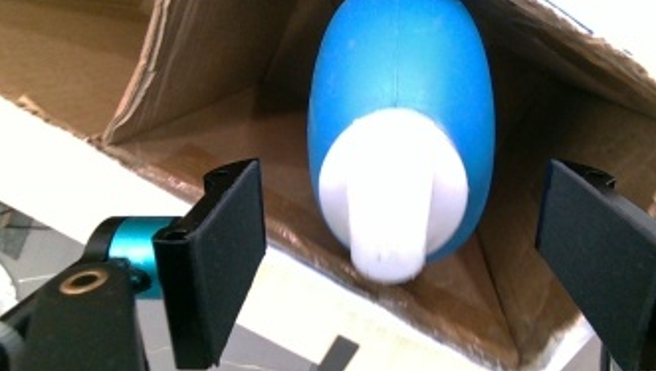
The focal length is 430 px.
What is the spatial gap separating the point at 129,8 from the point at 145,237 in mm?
268

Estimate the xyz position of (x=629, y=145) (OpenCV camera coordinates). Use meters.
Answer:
(0.108, -0.014, 0.145)

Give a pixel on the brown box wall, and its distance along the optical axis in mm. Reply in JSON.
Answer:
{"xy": [191, 38], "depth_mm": 154}

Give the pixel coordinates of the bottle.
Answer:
(401, 80)

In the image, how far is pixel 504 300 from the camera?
177 mm

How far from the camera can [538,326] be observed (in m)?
0.15

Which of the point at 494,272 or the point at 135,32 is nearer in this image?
the point at 494,272

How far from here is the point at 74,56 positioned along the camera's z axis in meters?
0.19

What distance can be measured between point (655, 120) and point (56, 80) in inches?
8.29

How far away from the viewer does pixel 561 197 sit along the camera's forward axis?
0.09 meters

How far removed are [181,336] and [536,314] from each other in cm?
12.8

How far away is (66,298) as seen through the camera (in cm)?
6.6

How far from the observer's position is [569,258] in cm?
9.0

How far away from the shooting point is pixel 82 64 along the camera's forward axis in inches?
7.33

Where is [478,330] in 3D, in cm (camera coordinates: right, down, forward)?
(5.6, 5.4, 15.5)

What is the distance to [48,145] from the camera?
1.157ft

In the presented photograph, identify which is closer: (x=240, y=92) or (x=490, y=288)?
(x=490, y=288)

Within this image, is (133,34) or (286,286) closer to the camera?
(133,34)

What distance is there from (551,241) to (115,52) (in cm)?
21.2
